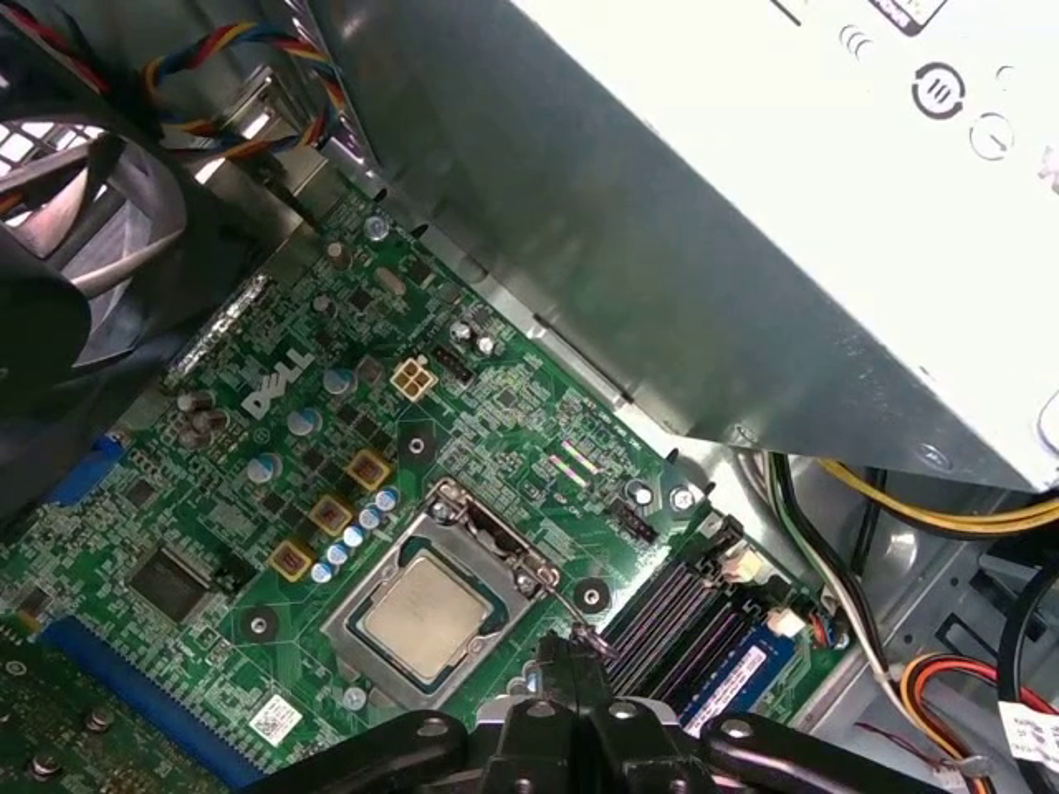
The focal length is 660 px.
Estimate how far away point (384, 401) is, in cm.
21.0
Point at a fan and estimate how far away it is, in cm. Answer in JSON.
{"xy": [119, 255], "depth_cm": 14.3}
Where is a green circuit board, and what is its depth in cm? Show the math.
Position in the image: (498, 420)
Endpoints: (188, 711), (529, 341)
Apparent size = √((529 - 188)² + (711 - 341)²) = 503 px
True size ≈ 16.0 cm
Distance from the camera = focal length · true size / apparent size = 660 · 16.0 / 503 = 21.0 cm
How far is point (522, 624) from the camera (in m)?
0.21
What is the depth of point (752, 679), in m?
0.20
